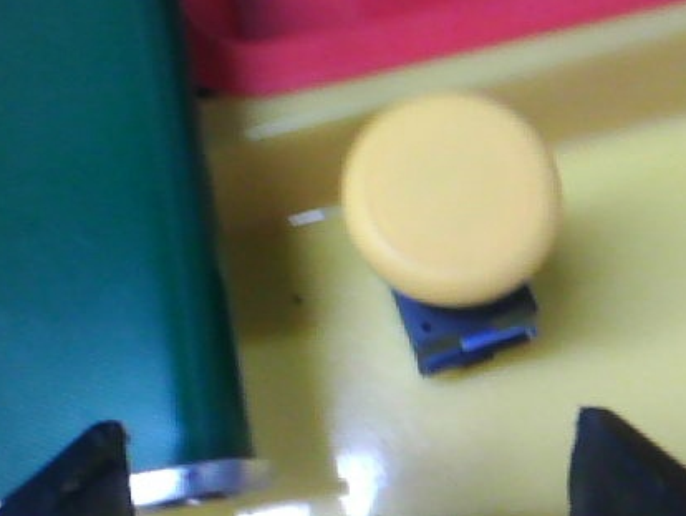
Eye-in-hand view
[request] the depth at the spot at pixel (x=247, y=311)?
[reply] 9 in.
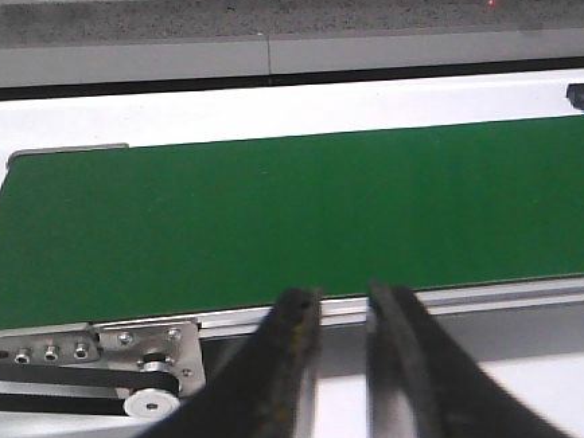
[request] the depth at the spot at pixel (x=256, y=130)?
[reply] 23 in.
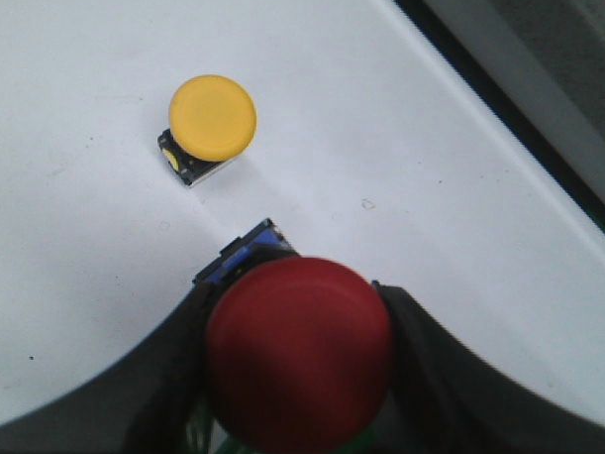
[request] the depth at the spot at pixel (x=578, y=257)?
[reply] 14 in.
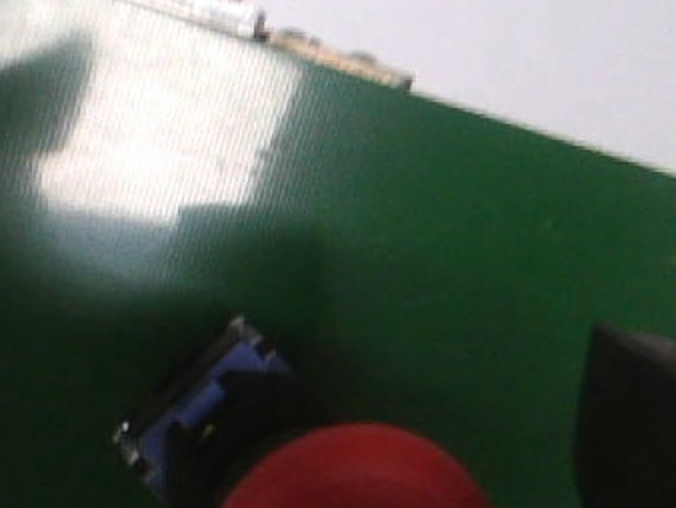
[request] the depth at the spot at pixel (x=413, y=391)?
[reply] 8 in.
